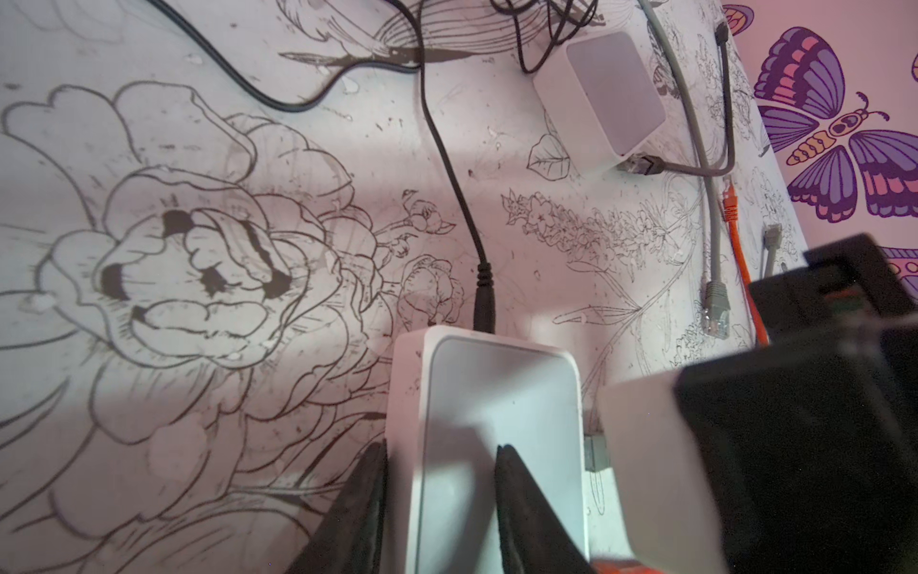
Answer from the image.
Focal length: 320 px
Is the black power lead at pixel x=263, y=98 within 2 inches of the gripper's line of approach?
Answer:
no
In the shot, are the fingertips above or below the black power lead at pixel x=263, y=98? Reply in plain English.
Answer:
The fingertips appear below the black power lead at pixel x=263, y=98 in the shot.
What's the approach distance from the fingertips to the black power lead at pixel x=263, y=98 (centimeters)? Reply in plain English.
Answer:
The approach depth from the fingertips to the black power lead at pixel x=263, y=98 is about 5.8 centimeters.
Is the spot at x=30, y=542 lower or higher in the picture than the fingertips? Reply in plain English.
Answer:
In the picture, the spot at x=30, y=542 appears lower than the fingertips.
